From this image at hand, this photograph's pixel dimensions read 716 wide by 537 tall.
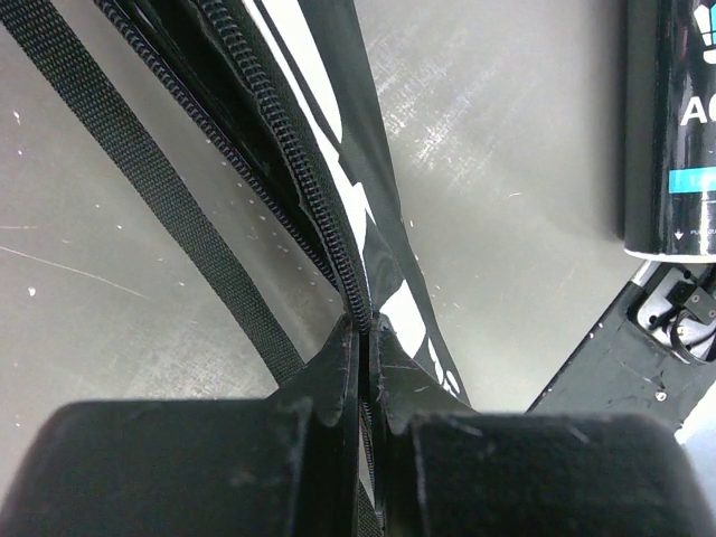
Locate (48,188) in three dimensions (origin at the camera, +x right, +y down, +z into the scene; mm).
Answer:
(-180, -46, 247)

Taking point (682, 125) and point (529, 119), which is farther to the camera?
point (529, 119)

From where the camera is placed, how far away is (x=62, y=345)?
263 millimetres

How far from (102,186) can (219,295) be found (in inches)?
3.62

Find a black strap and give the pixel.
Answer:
(169, 214)

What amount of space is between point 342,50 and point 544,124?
0.464ft

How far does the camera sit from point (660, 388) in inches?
13.04

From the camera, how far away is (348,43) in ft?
0.813

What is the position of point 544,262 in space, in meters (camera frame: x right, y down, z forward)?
(0.126, -0.005, 0.304)

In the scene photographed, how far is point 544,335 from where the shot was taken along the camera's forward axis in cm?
31.4

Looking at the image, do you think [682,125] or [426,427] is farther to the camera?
[682,125]

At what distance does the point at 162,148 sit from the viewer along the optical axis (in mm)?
253

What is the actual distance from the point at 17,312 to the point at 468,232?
0.923 feet

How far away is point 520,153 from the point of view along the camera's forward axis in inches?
11.32

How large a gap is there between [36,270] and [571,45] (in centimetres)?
35.8

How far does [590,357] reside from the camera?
1.057ft

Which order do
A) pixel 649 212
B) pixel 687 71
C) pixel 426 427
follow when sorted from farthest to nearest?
pixel 649 212 → pixel 687 71 → pixel 426 427

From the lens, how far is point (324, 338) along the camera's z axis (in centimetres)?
28.8
